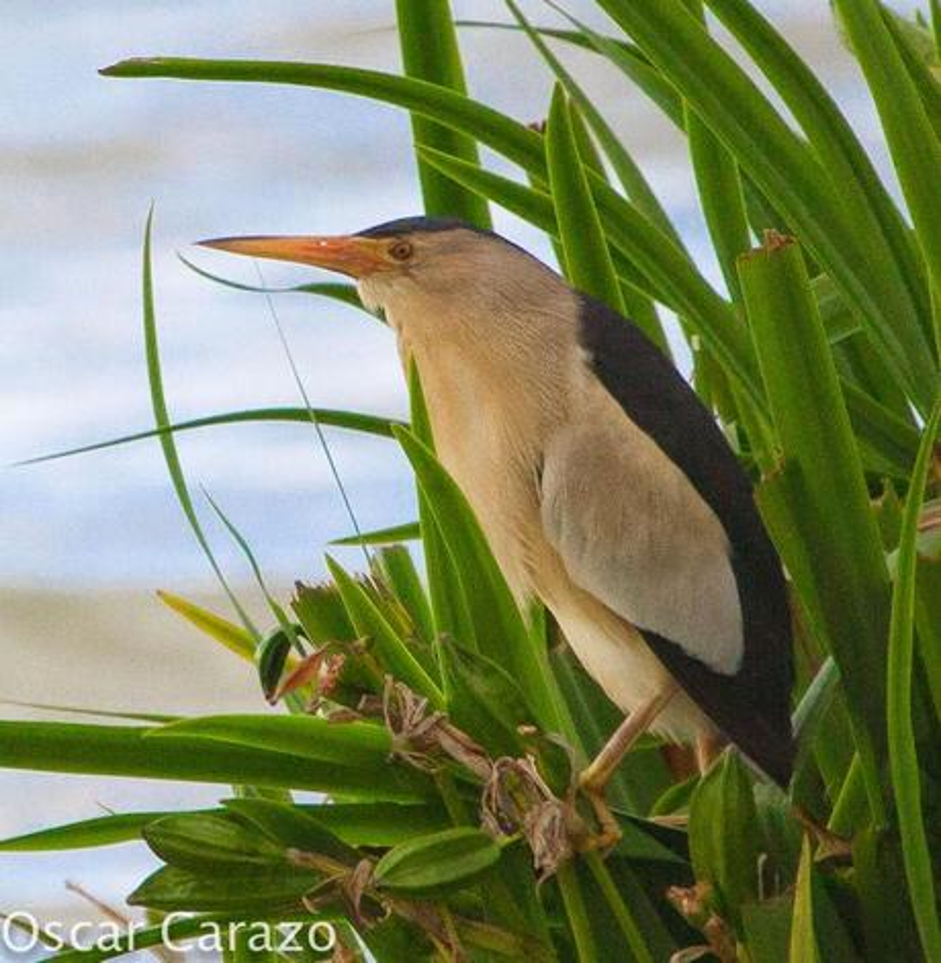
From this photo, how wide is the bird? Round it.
Roughly 7 centimeters
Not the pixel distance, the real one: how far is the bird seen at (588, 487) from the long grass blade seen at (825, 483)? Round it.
Roughly 9 centimeters
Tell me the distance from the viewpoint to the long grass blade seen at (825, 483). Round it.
Roughly 81 centimeters
